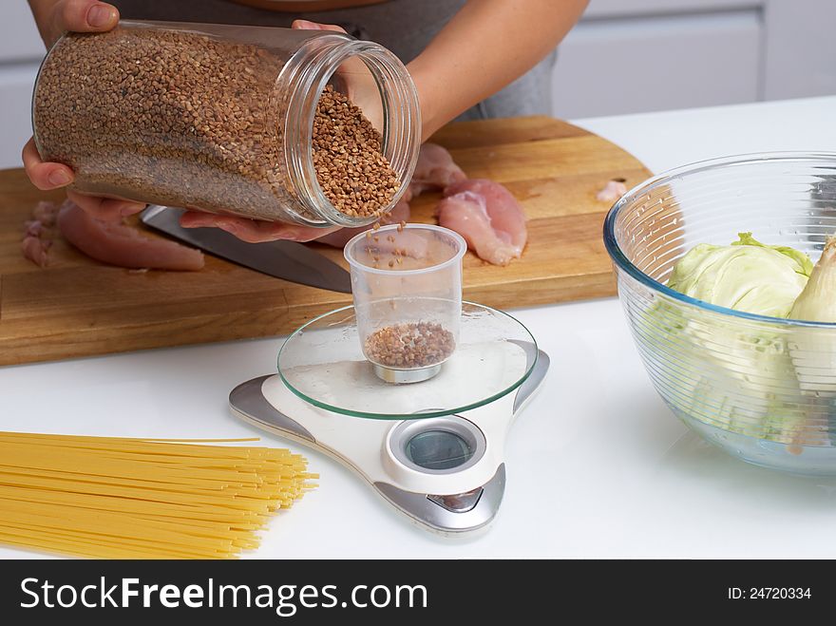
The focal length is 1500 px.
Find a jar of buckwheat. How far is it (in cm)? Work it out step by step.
Position in the image: (232, 121)
Edges: (32, 101), (417, 138)
Span in the image = sqrt((417 - 32)^2 + (138 - 101)^2) = 387 px
Real span ≈ 22.9 cm
Distance = focal length * real span / span in the image = 1500 * 22.9 / 387 = 88.8 cm
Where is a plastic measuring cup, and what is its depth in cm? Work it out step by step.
Position in the image: (407, 298)
Edges: (407, 224), (408, 382)
Span in the image = sqrt((408 - 407)^2 + (382 - 224)^2) = 158 px
Real span ≈ 9.2 cm
Distance = focal length * real span / span in the image = 1500 * 9.2 / 158 = 87.3 cm
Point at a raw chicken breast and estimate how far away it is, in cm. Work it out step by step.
Position in the image: (123, 242)
Edges: (58, 221), (200, 267)
Span in the image = sqrt((200 - 58)^2 + (267 - 221)^2) = 149 px
Real span ≈ 10.4 cm
Distance = focal length * real span / span in the image = 1500 * 10.4 / 149 = 104.7 cm
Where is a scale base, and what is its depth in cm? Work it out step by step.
Position in the image: (389, 442)
Edges: (232, 410), (503, 473)
Span in the image = sqrt((503 - 232)^2 + (473 - 410)^2) = 278 px
Real span ≈ 15.5 cm
Distance = focal length * real span / span in the image = 1500 * 15.5 / 278 = 83.6 cm
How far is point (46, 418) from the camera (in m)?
0.902
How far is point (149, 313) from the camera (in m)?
0.990
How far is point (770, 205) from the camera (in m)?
0.895
